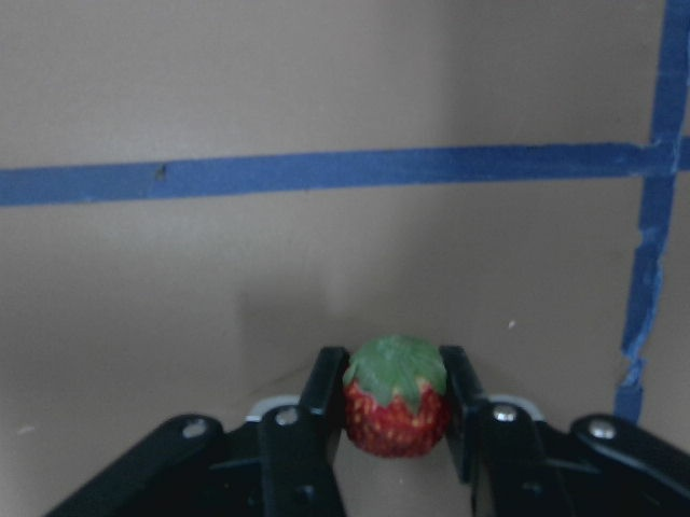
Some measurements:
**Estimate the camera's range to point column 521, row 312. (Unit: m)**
Maybe 0.151 meters.

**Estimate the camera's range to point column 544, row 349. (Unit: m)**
Maybe 0.155 meters.

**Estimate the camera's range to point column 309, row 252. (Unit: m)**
Maybe 0.141 meters.

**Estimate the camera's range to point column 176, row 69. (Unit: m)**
Maybe 0.125 meters.

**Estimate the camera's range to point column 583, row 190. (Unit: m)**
Maybe 0.142 meters.

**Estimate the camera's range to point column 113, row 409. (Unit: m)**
Maybe 0.150 meters.

